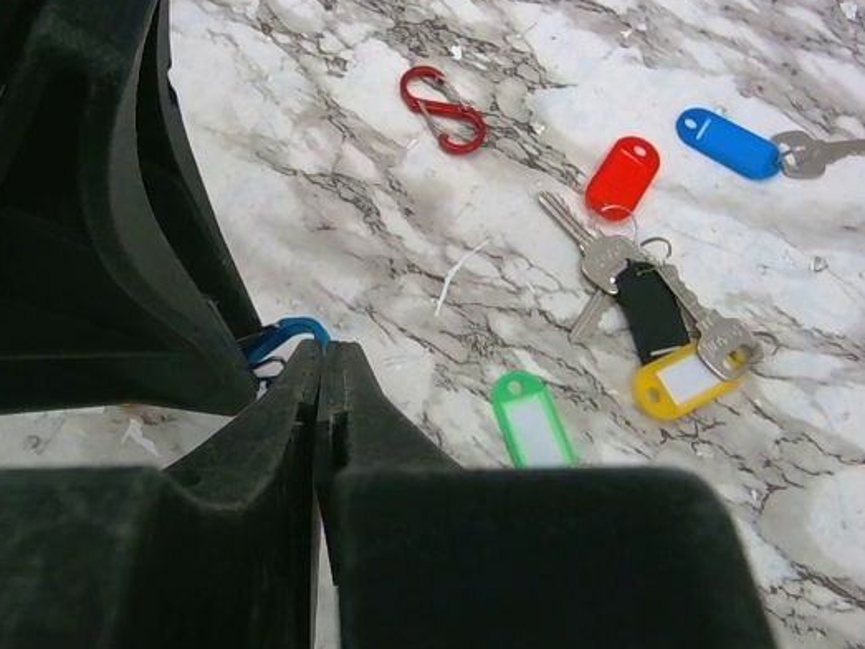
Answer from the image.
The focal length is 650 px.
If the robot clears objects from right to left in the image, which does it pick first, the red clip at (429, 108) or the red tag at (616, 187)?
the red tag
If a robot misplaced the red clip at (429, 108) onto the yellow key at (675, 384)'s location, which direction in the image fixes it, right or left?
left
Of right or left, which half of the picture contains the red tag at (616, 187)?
right
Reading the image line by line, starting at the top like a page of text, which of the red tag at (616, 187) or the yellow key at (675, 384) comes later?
the yellow key
